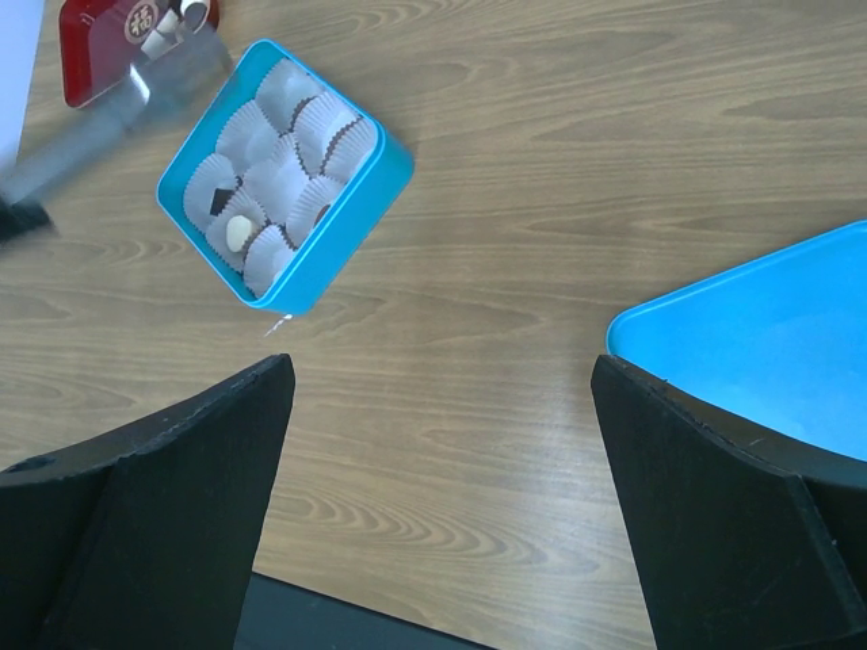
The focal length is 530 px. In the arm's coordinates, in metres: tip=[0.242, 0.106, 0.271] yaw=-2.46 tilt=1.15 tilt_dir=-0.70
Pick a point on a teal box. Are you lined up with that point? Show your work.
Teal box: pixel (384, 176)
Where the gripper would land if lowered straight down: (573, 425)
Offset right in the image ≈ -0.128 m
Offset up in the image ≈ 0.194 m
Image right, in the arm's axes = (cos(yaw), sin(yaw)) = (cos(-2.46), sin(-2.46)) = (-0.777, -0.630)
Image up, in the arm's axes = (-sin(yaw), cos(yaw)) = (0.630, -0.777)
Move = offset right · image right + offset up · image up = -0.128 · (-0.777, -0.630) + 0.194 · (0.630, -0.777) = (0.222, -0.070) m
New position = tip + move = (0.242, 0.106) + (0.222, -0.070) = (0.464, 0.036) m
Length of the move = √(0.222² + (-0.070)²) = 0.233 m
Lined up (within 0.02 m)? 0.233 ≥ 0.02, so no
